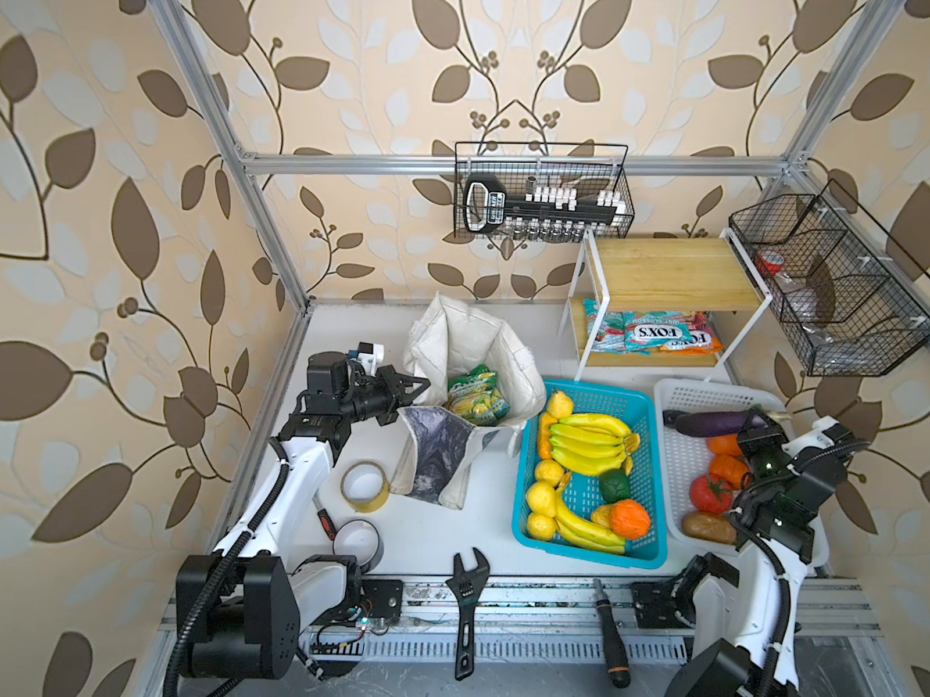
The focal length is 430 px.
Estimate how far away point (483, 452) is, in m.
0.852
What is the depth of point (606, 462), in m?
0.888
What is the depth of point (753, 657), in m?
0.436
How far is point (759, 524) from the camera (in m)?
0.572
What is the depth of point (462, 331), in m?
0.898
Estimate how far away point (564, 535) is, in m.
0.811
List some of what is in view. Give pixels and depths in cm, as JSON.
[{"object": "white canvas tote bag", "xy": [486, 385], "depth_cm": 91.6}, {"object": "orange fruit", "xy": [629, 518], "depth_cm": 75.7}, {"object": "white wooden two-tier shelf", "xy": [634, 301], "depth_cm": 77.5}, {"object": "yellow tape roll", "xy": [375, 505], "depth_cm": 86.8}, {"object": "black orange screwdriver", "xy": [616, 651], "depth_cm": 69.3}, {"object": "orange mango", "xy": [546, 419], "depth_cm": 93.6}]
